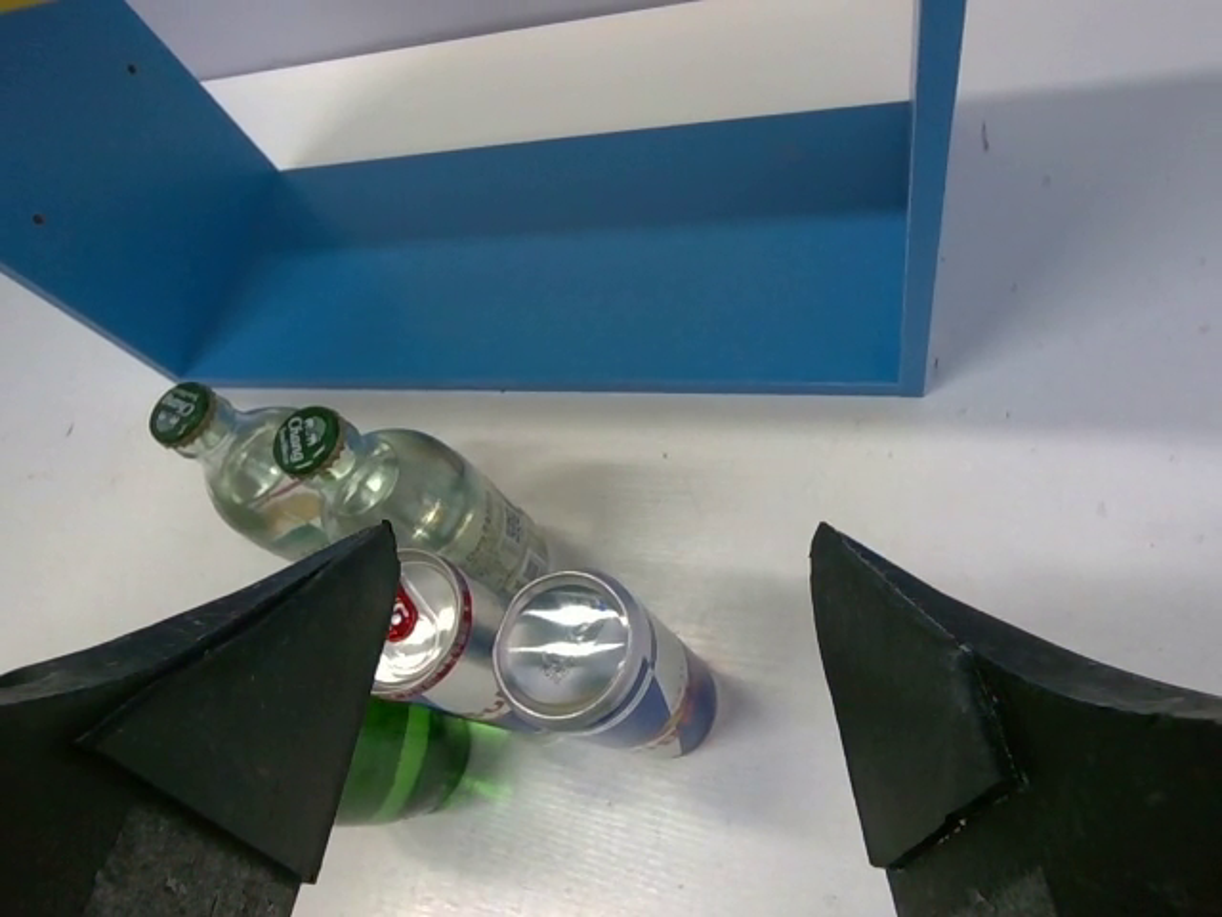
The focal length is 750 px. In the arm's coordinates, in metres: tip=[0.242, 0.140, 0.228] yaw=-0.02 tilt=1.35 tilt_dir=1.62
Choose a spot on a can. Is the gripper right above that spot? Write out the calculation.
Can: pixel (587, 667)
Going straight down, the gripper lands at: (771, 708)
Gap right in the picture ≈ -0.036 m
Gap up in the picture ≈ -0.006 m, ignoring height (the point only appears above the landing spot because of the viewpoint)
Picture right, in the arm's axes = (cos(yaw), sin(yaw)) = (cos(-0.02), sin(-0.02)) = (1.000, -0.020)
Picture up, in the arm's axes = (-sin(yaw), cos(yaw)) = (0.020, 1.000)
Move = gap right × picture right + gap up × picture up = -0.036 × (1.000, -0.020) + (-0.006) × (0.020, 1.000) = (-0.036, -0.005) m
New position = tip + move = (0.242, 0.140) + (-0.036, -0.005) = (0.206, 0.135) m
Length of the move = √((-0.036)² + (-0.005)²) = 0.036 m
Lined up (within 0.02 m)? 0.036 ≥ 0.02, so no
